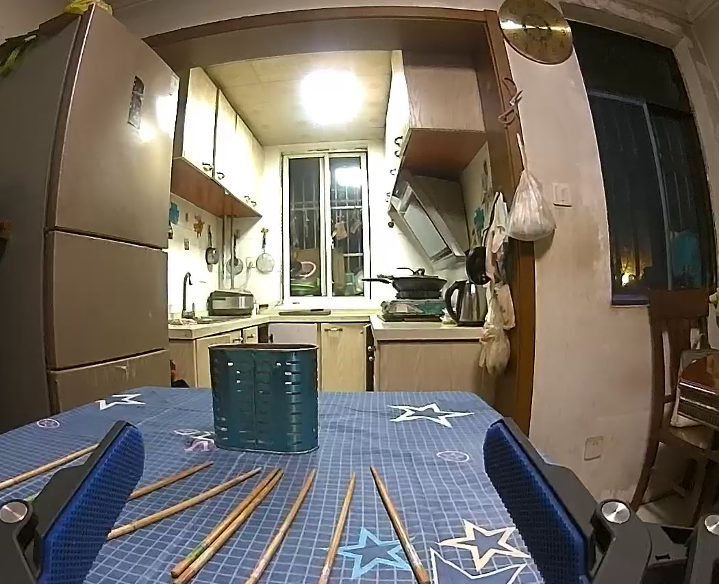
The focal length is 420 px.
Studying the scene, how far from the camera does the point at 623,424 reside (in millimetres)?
1456

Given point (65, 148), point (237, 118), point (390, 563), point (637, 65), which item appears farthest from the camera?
point (237, 118)

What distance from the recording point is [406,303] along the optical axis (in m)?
2.33

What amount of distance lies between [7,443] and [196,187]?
243.0cm

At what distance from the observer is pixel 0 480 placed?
12.23 inches

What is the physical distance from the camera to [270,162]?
3.74 metres

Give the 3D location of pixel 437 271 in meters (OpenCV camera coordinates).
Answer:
(0.570, -0.150, 3.059)

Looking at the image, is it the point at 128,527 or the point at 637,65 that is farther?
the point at 637,65

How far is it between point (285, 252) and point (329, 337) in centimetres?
103.5

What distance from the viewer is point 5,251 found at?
2.783 feet

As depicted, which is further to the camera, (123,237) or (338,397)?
(123,237)

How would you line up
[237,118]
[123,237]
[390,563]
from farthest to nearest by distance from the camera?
[237,118], [123,237], [390,563]

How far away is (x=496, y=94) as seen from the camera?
155.2 cm

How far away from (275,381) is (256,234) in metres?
3.33

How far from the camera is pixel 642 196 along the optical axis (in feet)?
5.12

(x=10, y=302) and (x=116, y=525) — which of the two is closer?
(x=116, y=525)

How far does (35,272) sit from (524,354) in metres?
1.60

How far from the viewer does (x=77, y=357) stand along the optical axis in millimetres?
898

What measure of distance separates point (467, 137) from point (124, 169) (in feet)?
4.87

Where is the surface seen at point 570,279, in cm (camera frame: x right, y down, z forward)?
(80.9, -4.9, 146.8)

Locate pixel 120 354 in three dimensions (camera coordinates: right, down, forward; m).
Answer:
(-0.692, 0.185, 1.083)

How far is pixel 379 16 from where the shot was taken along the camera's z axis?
4.919ft

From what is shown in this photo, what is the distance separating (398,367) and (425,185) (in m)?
1.15
